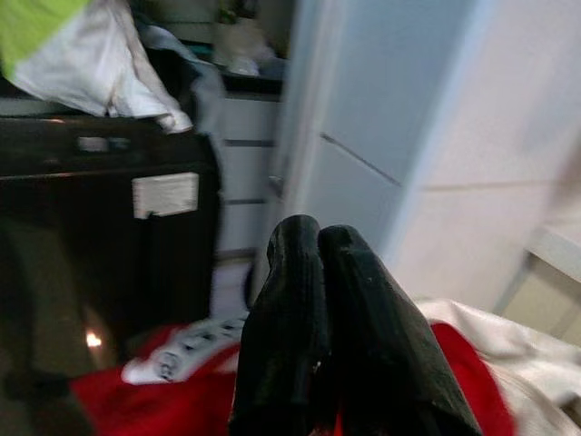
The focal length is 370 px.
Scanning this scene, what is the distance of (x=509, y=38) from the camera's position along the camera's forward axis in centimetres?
22.4

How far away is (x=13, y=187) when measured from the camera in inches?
13.41

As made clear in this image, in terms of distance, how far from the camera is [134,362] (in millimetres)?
226

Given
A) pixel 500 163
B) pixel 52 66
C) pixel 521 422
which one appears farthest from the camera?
pixel 52 66

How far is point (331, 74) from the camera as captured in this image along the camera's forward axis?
1.106 ft

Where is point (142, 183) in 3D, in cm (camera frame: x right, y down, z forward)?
(-15.7, -3.0, 39.1)

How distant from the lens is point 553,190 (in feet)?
1.12

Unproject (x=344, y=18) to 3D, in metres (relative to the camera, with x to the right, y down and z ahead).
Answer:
(0.049, -0.168, 0.318)

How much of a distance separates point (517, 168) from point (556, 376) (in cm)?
16.5

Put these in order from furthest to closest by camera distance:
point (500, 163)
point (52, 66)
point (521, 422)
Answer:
1. point (52, 66)
2. point (500, 163)
3. point (521, 422)

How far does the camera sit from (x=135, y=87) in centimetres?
36.7

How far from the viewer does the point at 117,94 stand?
367 millimetres

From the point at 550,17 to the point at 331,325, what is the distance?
268mm

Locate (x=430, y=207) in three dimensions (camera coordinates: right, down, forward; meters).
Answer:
(0.109, -0.003, 0.279)

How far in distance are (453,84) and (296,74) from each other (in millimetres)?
157

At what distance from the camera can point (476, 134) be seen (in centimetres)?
25.6

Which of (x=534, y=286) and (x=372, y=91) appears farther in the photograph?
(x=534, y=286)

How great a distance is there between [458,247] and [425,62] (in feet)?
0.54

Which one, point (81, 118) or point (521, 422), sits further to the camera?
point (81, 118)

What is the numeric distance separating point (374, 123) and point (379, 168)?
37 millimetres

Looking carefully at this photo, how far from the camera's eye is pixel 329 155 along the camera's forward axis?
35.6 centimetres

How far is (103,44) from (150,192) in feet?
0.50
